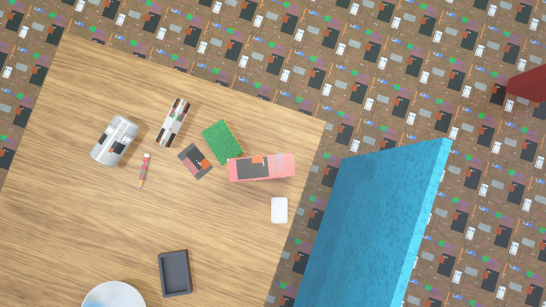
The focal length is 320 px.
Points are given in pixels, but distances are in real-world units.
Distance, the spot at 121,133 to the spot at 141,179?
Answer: about 0.13m
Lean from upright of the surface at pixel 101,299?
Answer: about 44°
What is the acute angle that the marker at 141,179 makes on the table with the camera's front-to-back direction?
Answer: about 13°
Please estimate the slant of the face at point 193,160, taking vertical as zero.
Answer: about 90°
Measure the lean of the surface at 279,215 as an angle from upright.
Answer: about 90°
